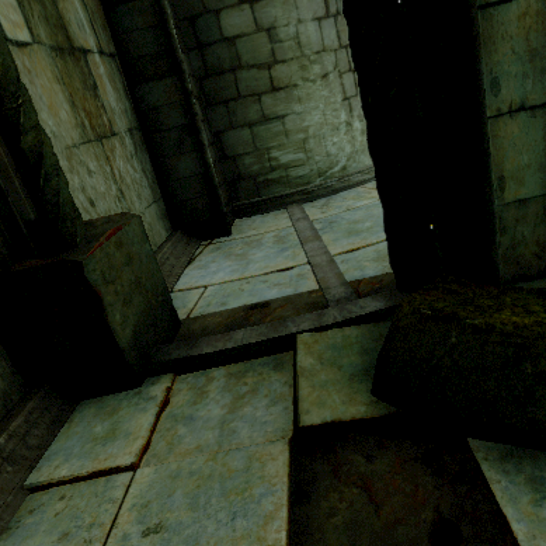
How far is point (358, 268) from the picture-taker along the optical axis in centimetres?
404

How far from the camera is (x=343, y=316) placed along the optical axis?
2943mm

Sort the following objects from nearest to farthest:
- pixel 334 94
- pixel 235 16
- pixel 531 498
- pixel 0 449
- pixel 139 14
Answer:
pixel 531 498
pixel 0 449
pixel 139 14
pixel 235 16
pixel 334 94

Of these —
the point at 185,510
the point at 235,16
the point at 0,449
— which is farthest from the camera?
the point at 235,16

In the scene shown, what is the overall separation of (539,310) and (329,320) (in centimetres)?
126

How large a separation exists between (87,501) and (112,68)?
492cm

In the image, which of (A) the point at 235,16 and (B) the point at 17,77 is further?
(A) the point at 235,16

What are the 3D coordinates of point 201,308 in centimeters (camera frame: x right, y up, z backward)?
(-63, -31, -419)

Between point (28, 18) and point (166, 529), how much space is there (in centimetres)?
415

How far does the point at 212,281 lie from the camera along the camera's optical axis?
4747 mm

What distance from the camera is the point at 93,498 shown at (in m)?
2.24

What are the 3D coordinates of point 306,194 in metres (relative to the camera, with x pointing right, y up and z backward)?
(0.55, 1.22, -6.87)

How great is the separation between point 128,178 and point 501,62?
13.6 feet

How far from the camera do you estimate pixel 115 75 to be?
553 cm

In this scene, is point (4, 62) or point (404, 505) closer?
point (404, 505)

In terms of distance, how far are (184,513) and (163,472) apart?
1.01ft

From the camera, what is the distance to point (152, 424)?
2.63 metres

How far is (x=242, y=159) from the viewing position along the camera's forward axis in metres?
6.87

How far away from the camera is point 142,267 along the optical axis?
3404 mm

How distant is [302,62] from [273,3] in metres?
0.84

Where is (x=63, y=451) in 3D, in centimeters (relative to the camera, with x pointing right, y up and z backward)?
(-113, -97, -261)

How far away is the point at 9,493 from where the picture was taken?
2394mm

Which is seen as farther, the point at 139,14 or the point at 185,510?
the point at 139,14
